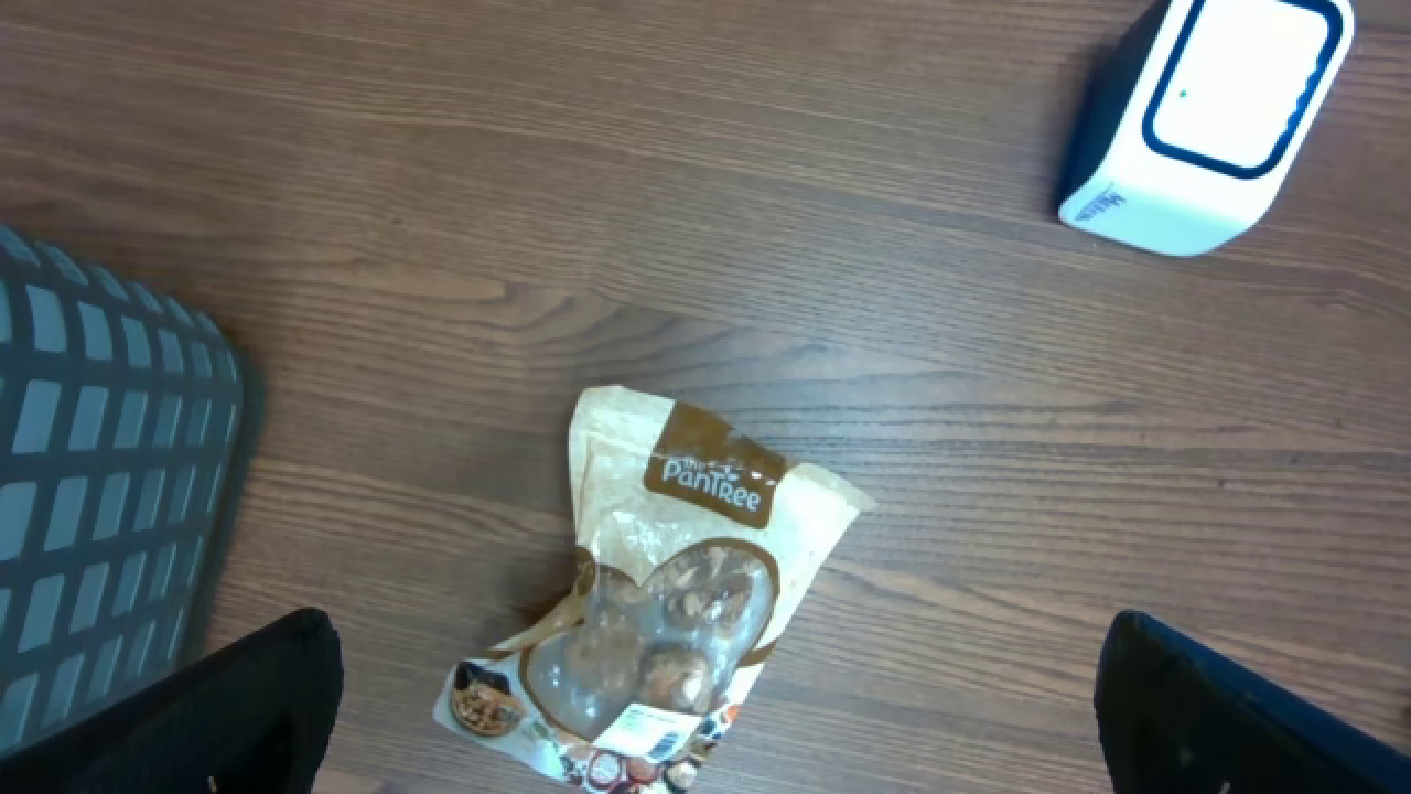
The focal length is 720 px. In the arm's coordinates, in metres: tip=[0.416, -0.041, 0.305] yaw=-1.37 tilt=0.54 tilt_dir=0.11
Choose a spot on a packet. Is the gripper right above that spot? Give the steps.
Packet: at (605, 695)
Spot straight below the gripper: (680, 510)
Error right in the picture ≈ -0.035 m
Error up in the picture ≈ -0.086 m
Picture right, in the arm's axes = (cos(yaw), sin(yaw)) = (cos(-1.37), sin(-1.37)) = (0.199, -0.980)
Picture up, in the arm's axes = (-sin(yaw), cos(yaw)) = (0.980, 0.199)
Move = error right × picture right + error up × picture up = -0.035 × (0.199, -0.980) + (-0.086) × (0.980, 0.199) = (-0.091, 0.017) m
Goal = tip + move = (0.416, -0.041) + (-0.091, 0.017) = (0.325, -0.024) m
Length of the move = √((-0.091)² + 0.017²) = 0.093 m
Lined up (within 0.02 m)? 0.093 ≥ 0.02, so no
